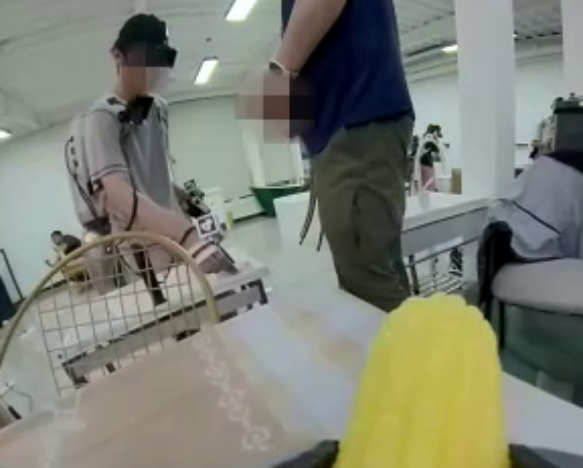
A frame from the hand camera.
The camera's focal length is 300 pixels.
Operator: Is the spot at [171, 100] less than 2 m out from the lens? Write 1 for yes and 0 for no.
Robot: 0
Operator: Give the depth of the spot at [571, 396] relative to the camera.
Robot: 0.59 m
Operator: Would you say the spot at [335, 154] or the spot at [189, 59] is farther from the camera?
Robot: The spot at [189, 59]
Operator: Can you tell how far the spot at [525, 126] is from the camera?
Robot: 3.65 m
